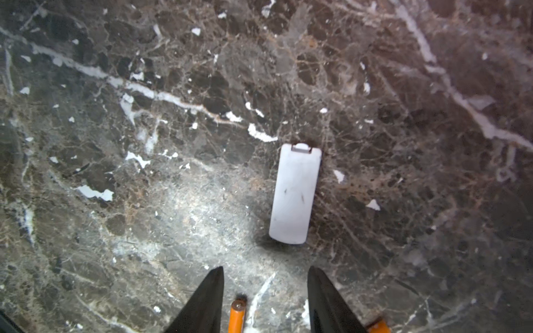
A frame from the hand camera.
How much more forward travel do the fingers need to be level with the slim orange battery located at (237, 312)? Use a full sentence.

Counting only the direction the gripper points, the slim orange battery located at (237, 312) is ahead of the jaw tips by 0.014 m.

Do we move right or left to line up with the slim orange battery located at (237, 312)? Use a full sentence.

With respect to the fingers, the slim orange battery located at (237, 312) is located on the left.

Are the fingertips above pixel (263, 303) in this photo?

Yes.

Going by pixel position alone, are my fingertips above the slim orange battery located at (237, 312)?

Yes.

